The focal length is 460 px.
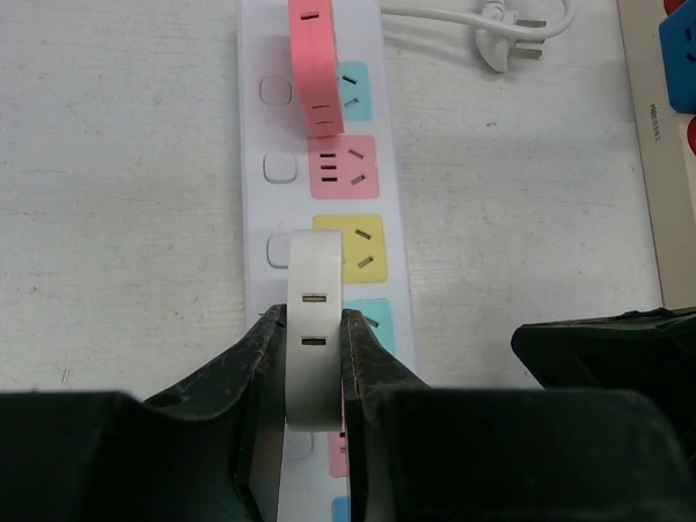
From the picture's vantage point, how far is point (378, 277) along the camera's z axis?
0.710ft

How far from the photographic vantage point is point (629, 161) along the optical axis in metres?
0.293

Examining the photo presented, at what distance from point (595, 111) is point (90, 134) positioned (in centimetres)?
30.5

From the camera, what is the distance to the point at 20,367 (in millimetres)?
208

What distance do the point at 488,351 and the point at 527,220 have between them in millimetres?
82

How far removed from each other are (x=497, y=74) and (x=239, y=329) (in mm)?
223

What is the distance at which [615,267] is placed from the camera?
0.273m

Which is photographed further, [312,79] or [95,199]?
[95,199]

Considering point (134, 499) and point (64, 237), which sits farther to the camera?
point (64, 237)

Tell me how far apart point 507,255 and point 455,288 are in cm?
3.8

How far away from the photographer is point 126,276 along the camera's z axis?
22.6 cm

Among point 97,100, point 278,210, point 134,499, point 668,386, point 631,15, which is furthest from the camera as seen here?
point 631,15

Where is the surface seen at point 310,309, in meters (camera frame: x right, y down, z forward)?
(-0.011, 0.014, 0.131)

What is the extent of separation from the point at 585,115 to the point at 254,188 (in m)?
0.220

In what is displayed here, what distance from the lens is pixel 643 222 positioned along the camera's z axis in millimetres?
284

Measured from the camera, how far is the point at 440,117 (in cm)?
27.7

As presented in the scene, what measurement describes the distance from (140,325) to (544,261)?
22.4cm

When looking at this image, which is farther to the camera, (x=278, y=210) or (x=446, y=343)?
(x=446, y=343)

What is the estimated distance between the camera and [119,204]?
233mm

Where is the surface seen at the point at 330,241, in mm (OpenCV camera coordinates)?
(-5, -6, 137)

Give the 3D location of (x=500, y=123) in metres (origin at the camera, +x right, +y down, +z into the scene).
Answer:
(0.094, -0.085, 0.283)

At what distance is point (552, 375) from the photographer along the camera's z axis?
0.192 m

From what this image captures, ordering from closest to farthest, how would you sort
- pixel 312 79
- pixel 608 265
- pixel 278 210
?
1. pixel 312 79
2. pixel 278 210
3. pixel 608 265
